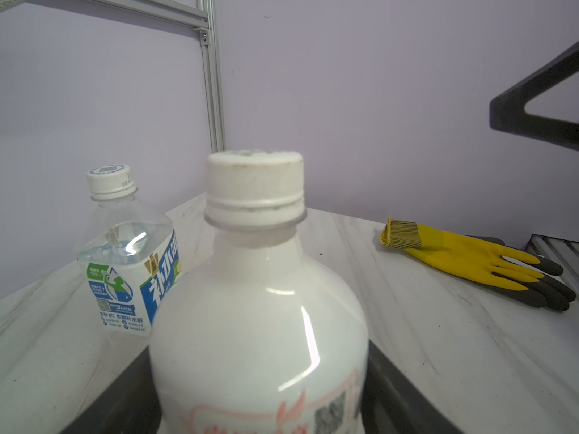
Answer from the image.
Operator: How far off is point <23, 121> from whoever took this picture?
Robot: Around 310 mm.
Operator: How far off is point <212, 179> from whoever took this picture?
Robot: Around 65 mm.
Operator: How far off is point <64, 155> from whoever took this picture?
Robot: Around 363 mm.
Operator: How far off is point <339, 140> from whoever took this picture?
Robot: Around 582 mm.
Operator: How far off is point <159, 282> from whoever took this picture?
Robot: Around 195 mm.
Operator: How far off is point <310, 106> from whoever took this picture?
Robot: Around 576 mm.
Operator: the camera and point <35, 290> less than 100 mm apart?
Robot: No.
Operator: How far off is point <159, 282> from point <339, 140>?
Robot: Around 497 mm.
